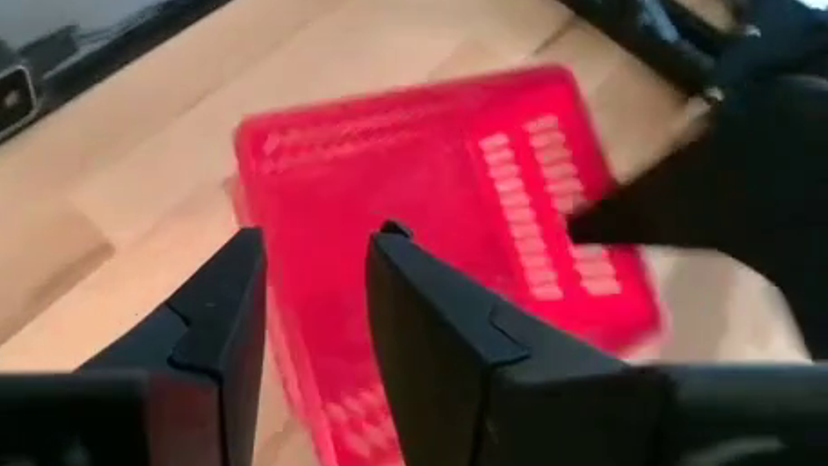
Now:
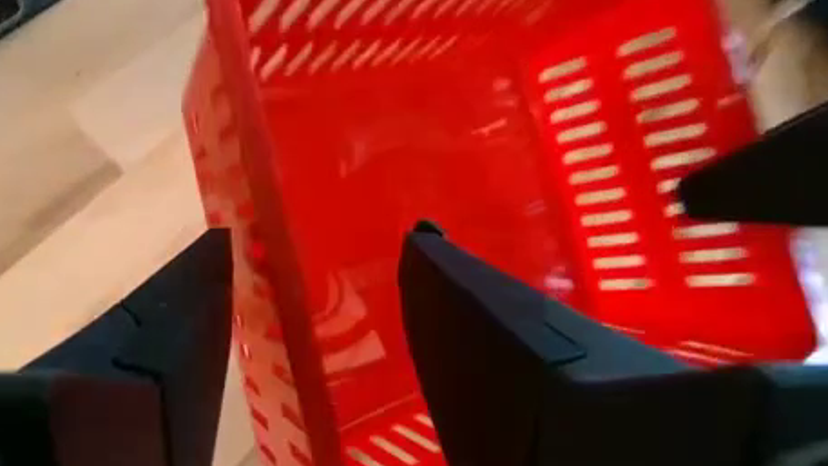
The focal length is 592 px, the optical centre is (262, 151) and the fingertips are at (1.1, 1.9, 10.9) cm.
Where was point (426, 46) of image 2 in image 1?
[381, 140]
